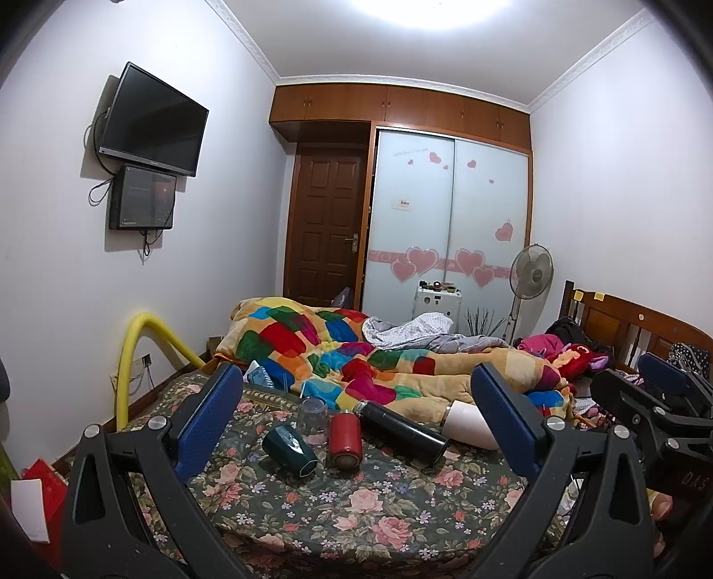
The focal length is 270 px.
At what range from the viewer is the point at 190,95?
1.097 m

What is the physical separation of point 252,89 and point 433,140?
65.65 inches

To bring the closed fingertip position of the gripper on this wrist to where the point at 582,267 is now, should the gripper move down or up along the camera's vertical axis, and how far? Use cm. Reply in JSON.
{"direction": "up", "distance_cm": 16.7}

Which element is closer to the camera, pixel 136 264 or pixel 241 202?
pixel 136 264

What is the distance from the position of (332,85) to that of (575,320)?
282.4cm

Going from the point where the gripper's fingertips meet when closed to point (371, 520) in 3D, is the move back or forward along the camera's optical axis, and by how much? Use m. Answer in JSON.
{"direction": "forward", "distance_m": 0.176}

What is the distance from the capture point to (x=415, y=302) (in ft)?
6.968

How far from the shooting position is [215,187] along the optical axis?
5.407ft

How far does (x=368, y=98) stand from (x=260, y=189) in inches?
52.97

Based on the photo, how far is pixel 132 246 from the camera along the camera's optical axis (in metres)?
0.983

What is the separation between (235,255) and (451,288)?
178.0 centimetres

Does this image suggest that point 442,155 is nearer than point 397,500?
No

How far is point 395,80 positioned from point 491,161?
1.181m

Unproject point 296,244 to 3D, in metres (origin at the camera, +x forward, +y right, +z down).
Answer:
(3.043, -0.690, -0.482)

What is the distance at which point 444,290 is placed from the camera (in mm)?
2084

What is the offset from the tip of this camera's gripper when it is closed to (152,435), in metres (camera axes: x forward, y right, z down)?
(-0.073, -0.063, 0.011)

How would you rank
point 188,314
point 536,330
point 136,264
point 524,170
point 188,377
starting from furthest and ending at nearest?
point 524,170, point 536,330, point 188,314, point 136,264, point 188,377

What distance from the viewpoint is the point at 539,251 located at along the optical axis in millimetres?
1707

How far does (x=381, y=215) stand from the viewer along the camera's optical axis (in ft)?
7.624

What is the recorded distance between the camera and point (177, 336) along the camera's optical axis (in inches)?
52.39

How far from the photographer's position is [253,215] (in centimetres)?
234.7

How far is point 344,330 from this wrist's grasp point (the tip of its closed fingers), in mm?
1136

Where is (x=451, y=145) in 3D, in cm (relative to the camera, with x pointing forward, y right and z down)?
(214.9, 85.7, -128.8)

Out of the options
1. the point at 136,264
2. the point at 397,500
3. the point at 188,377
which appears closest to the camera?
the point at 397,500

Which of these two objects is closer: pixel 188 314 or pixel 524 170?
pixel 188 314

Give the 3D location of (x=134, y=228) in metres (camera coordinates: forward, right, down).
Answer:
(0.920, -1.015, -0.266)

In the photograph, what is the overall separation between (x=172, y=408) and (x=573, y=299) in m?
2.078
